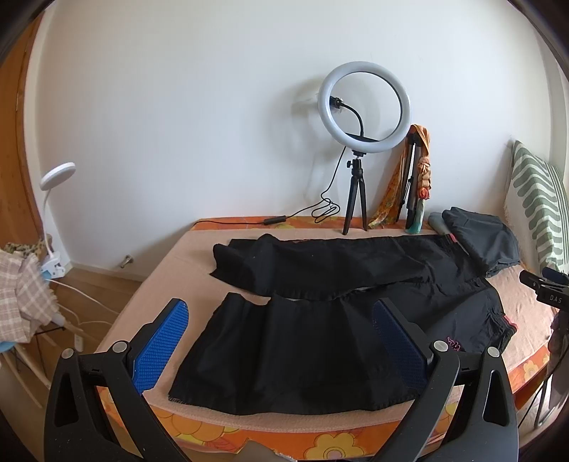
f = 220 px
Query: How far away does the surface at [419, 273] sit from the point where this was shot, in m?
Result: 0.373 metres
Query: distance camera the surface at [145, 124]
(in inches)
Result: 22.8 inches
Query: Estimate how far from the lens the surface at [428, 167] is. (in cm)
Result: 49.9 centimetres
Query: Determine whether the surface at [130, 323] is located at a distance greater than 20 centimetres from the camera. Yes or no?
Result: yes
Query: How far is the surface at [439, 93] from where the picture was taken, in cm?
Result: 45.3 centimetres
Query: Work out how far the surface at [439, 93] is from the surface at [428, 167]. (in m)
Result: 0.289 metres
